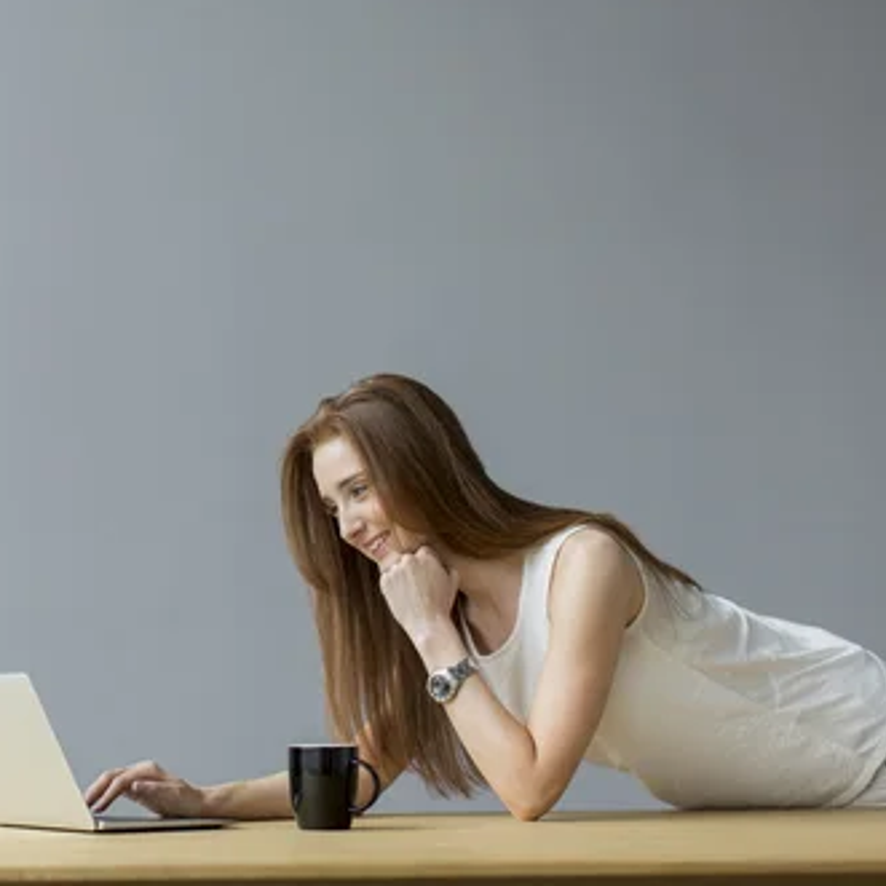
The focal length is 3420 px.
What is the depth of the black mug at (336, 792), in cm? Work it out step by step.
Edge pixels: (289, 786), (384, 786)
True size: about 11.2 cm
Size in the image = 384 - 289 = 95 px
Distance = focal length * true size / size in the image = 3420 * 11.2 / 95 = 403.2 cm
